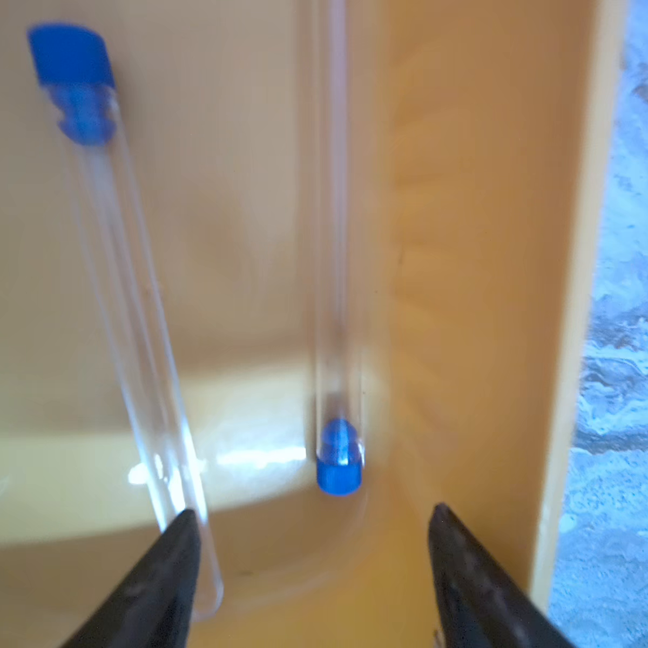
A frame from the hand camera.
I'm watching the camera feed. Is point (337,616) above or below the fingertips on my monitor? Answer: below
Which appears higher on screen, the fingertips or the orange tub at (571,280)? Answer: the orange tub at (571,280)
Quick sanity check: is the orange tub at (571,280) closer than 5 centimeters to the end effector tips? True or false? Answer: false
